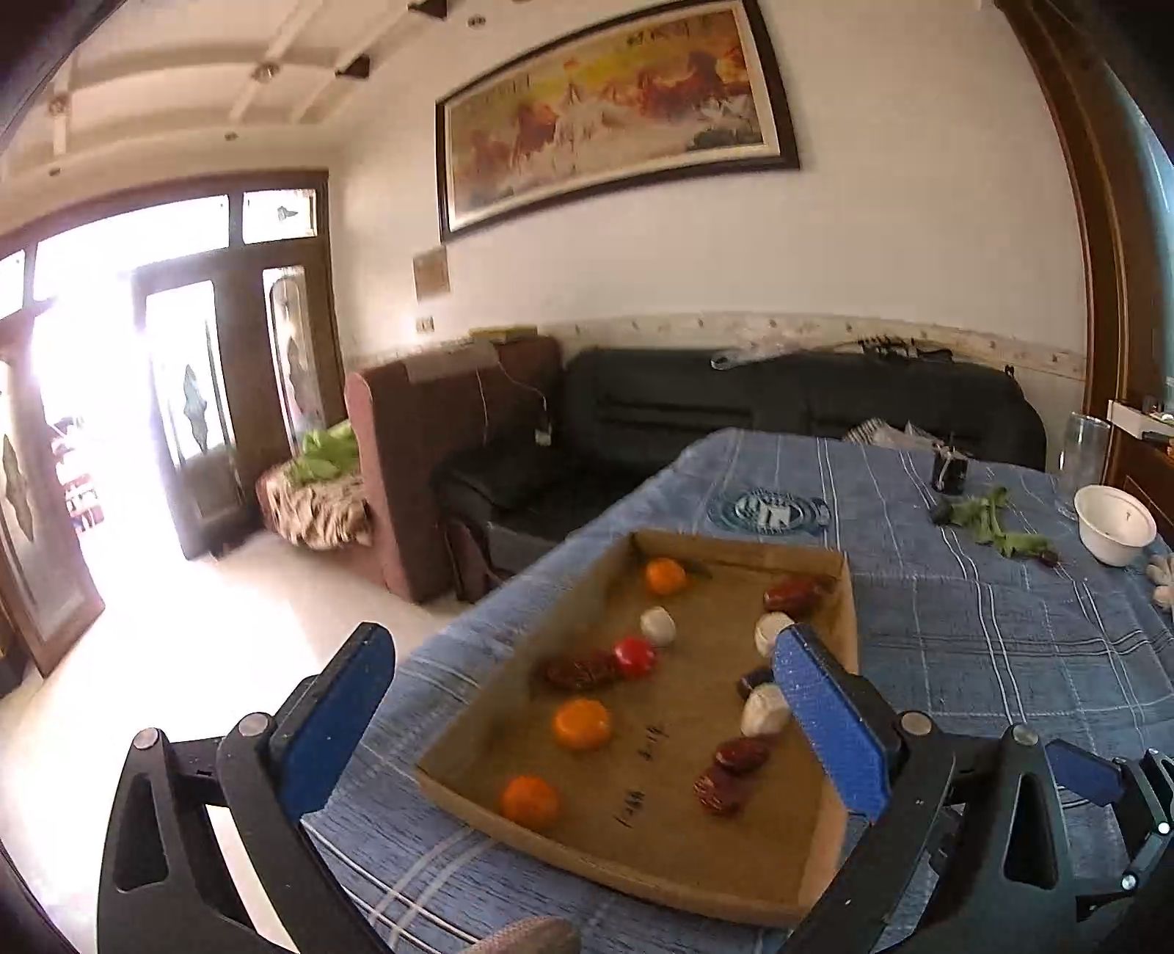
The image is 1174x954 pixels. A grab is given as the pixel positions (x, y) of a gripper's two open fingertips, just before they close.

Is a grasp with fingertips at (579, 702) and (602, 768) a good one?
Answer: Yes

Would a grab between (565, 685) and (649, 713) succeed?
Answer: No

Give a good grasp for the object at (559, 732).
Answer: [[536, 749], [627, 717]]

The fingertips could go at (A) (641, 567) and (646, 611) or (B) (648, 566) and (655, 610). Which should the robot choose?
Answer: B

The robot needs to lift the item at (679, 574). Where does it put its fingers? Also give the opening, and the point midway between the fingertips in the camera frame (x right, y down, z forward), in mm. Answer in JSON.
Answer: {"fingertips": [[624, 582], [707, 586]], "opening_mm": 71, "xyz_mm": [69, 77, 377]}

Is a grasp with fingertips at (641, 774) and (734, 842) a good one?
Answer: No

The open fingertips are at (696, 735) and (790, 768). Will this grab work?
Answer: Yes

